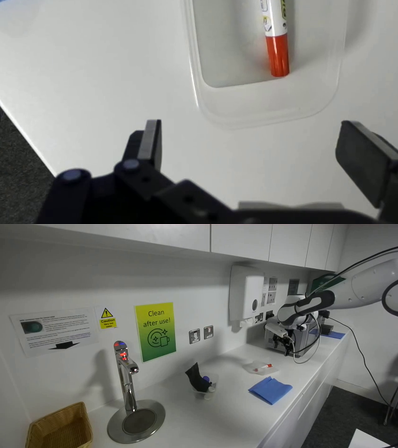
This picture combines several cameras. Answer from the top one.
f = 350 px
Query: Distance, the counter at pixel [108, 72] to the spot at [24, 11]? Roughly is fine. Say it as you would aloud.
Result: eight centimetres
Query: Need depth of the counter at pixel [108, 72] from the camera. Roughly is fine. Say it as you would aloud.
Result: twenty-eight centimetres
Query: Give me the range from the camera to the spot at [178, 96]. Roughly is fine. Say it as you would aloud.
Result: thirty centimetres
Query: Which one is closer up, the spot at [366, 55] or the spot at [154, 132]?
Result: the spot at [154, 132]
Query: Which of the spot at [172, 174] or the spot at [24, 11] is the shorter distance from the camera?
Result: the spot at [24, 11]
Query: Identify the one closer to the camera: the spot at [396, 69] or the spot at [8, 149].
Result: the spot at [396, 69]
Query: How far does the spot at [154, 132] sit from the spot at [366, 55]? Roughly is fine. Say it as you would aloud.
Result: twenty-five centimetres
